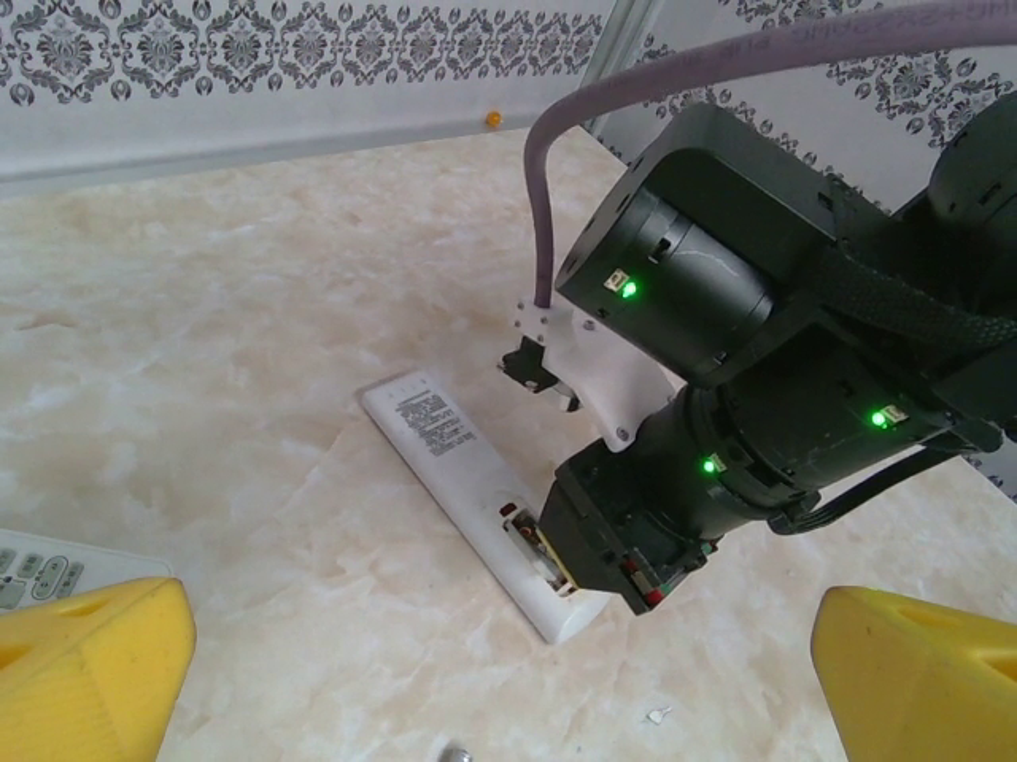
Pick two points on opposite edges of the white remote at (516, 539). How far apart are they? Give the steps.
Physical size ≈ 18.3 cm
Edge pixels: (392, 381), (584, 626)
Size in the image = √((584 - 392)² + (626 - 381)²) = 311 px
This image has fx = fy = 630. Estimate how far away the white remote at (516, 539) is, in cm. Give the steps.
Depth = focal length × physical size / size in the image = 630 × 18.3 / 311 = 37.1 cm
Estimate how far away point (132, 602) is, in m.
0.081
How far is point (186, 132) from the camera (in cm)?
49.6
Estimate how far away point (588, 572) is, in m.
0.276
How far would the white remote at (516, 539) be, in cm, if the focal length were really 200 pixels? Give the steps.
Depth = focal length × physical size / size in the image = 200 × 18.3 / 311 = 11.8 cm
